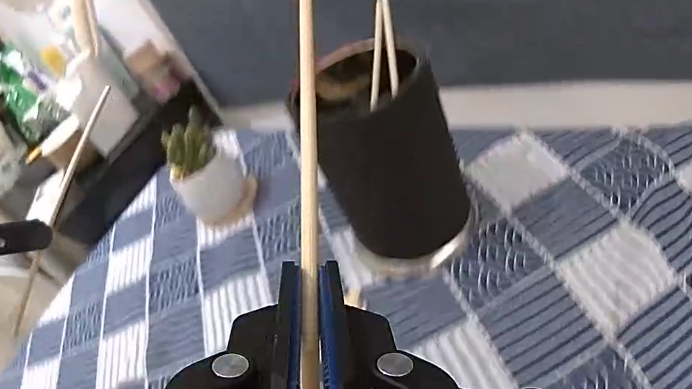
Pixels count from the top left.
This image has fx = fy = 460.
1. So in this shot, is the black cylindrical holder at pixel (x=388, y=163) right or left of the small potted cactus?
Right.
2. Camera-relative depth: does the black cylindrical holder at pixel (x=388, y=163) move closer or farther to get to the small potted cactus?
Farther.
3. Is the small potted cactus narrow enough for the fingers, given they open to 0.03 m?
No.
